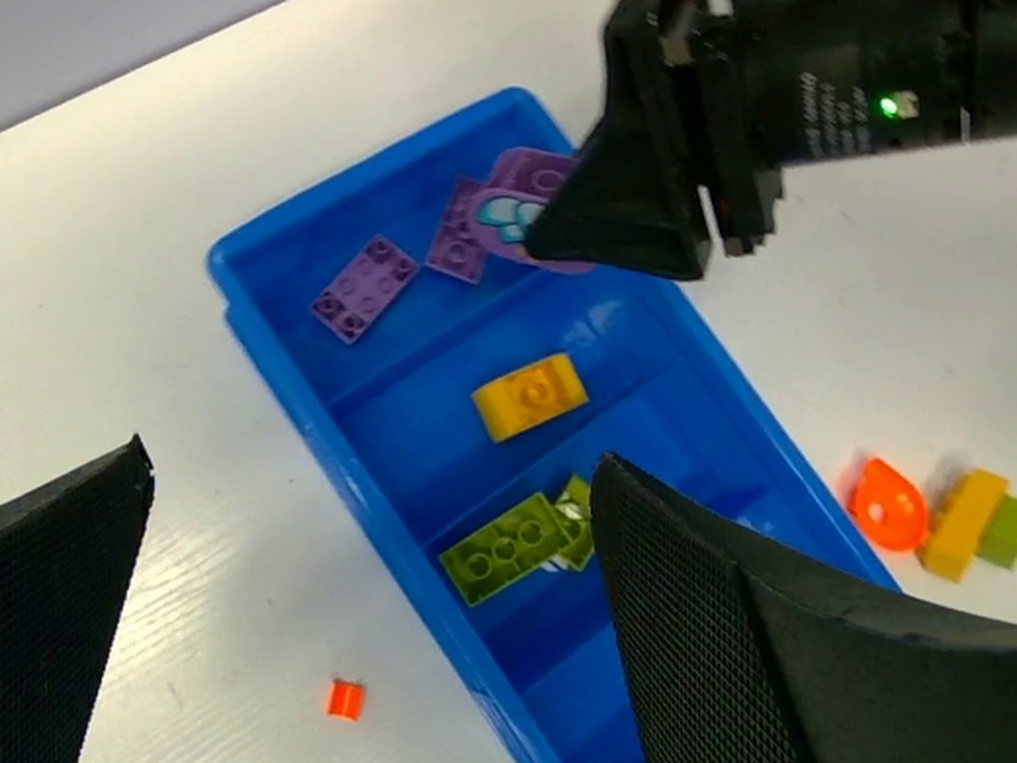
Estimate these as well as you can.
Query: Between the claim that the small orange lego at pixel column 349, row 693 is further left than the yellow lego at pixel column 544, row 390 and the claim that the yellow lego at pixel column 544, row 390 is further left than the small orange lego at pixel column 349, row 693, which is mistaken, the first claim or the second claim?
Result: the second claim
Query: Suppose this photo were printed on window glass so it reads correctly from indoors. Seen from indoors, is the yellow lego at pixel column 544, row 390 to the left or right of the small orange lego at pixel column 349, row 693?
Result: right
